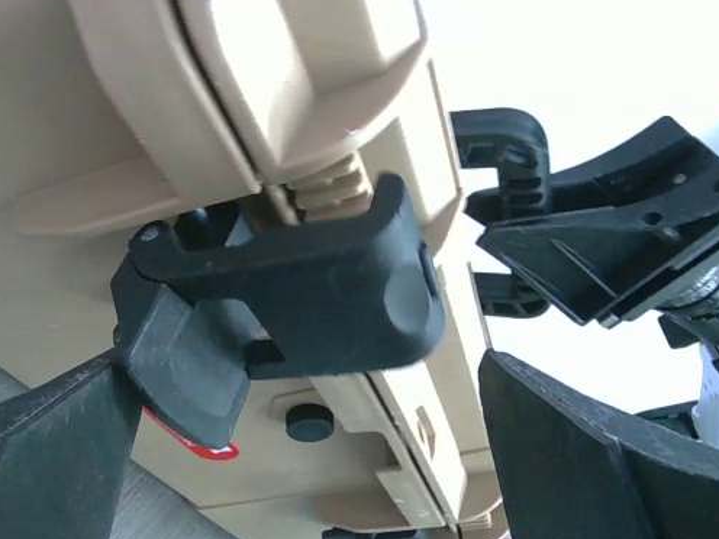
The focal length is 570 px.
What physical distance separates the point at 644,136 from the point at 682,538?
11.14 inches

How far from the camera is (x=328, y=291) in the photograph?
0.390ft

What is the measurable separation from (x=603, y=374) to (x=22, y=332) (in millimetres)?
861

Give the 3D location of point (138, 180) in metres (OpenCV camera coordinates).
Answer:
(-0.056, -0.023, 0.142)

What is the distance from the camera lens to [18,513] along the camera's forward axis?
80 millimetres

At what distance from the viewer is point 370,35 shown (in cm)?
12.7

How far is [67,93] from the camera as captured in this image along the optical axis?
0.136 metres

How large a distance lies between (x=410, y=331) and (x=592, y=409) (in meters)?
0.039

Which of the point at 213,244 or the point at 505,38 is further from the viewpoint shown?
the point at 505,38

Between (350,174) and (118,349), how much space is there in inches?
2.57

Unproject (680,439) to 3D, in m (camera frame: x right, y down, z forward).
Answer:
(0.050, 0.027, 0.091)

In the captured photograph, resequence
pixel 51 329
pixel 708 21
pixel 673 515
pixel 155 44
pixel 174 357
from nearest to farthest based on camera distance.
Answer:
pixel 673 515
pixel 155 44
pixel 174 357
pixel 51 329
pixel 708 21

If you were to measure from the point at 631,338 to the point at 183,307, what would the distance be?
0.874 m

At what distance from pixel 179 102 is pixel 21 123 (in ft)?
0.202

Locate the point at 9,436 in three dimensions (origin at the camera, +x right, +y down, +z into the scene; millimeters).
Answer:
(-52, 25, 79)

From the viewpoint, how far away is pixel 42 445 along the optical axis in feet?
0.286

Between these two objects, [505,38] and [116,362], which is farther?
[505,38]

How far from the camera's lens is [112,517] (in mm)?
119

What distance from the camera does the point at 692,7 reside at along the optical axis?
30.45 inches

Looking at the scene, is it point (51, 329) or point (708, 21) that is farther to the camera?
point (708, 21)

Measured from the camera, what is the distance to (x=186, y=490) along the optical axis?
335mm

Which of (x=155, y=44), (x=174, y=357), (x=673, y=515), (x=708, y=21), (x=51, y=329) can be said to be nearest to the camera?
(x=673, y=515)

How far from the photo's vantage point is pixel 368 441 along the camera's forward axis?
26.4 cm
